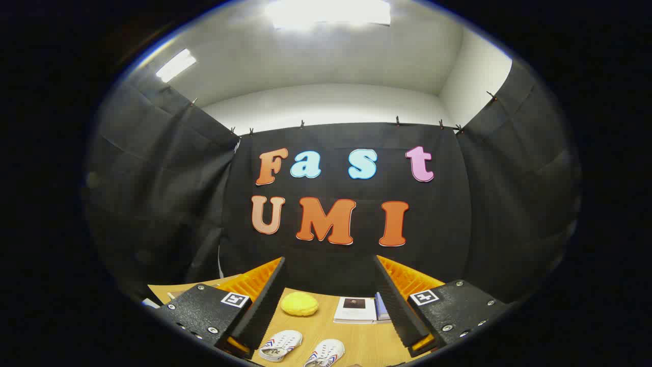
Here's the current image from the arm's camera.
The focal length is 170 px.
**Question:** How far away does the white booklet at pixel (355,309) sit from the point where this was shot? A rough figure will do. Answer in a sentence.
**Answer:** The range from the camera to the white booklet at pixel (355,309) is 56 cm.

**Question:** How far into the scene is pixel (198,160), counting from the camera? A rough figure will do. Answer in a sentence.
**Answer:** The range from the camera to pixel (198,160) is 99 cm.

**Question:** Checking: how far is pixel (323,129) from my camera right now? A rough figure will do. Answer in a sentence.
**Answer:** The distance between the lens and pixel (323,129) is 129 cm.

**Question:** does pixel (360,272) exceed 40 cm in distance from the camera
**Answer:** yes

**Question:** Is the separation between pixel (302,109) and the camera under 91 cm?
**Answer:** no

